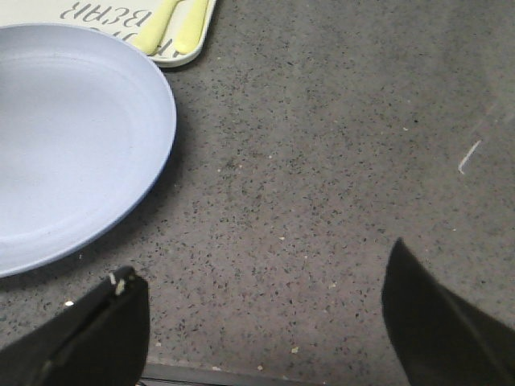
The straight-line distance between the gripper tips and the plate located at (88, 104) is 0.270 metres.
